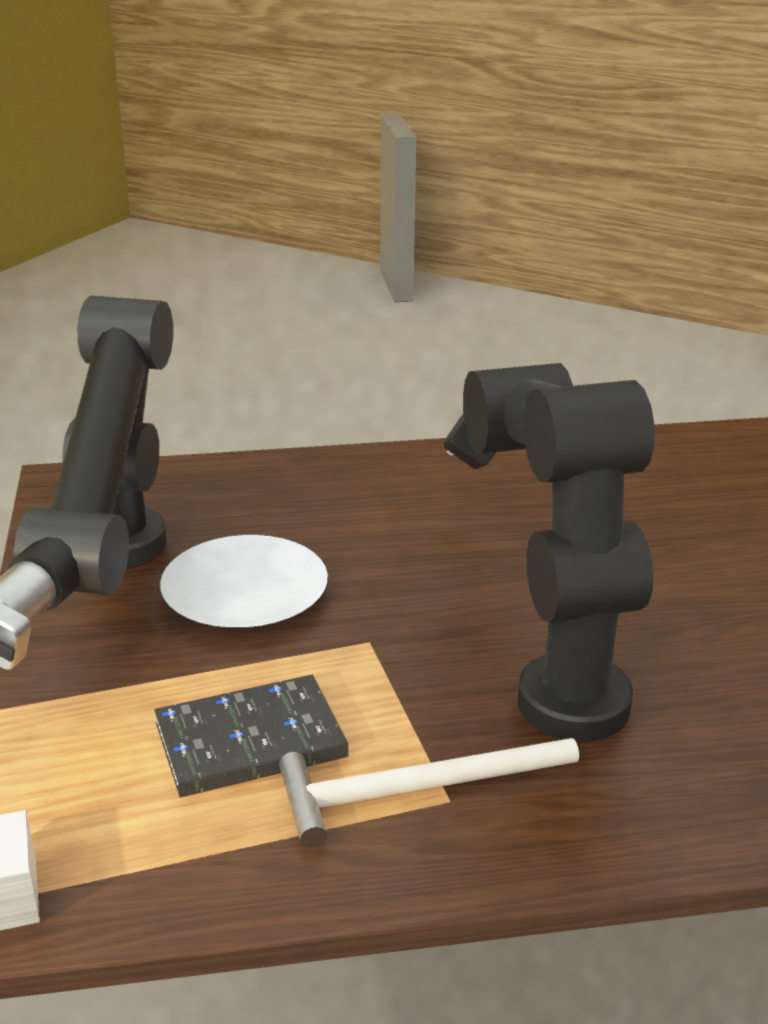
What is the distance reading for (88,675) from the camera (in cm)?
143.1

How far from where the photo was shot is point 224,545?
1.646 metres

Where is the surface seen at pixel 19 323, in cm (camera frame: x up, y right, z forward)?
(63.7, -123.2, 419.2)

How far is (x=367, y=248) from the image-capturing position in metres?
4.733

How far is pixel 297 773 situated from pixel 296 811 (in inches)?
1.91

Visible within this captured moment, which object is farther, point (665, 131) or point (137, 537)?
point (665, 131)

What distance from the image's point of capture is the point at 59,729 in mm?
1348

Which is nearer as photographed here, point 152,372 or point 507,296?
point 152,372

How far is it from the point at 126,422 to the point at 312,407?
2.177 meters

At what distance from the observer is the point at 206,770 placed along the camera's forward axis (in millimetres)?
1266

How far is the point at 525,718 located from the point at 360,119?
11.665 feet

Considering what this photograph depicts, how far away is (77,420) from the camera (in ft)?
4.825

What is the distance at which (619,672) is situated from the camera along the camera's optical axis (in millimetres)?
1386

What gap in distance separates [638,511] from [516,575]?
25.2 cm

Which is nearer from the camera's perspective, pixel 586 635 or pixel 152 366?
pixel 586 635

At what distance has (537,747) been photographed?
1290mm

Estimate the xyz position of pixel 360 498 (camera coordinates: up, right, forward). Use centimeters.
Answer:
(1.9, -3.4, 178.8)
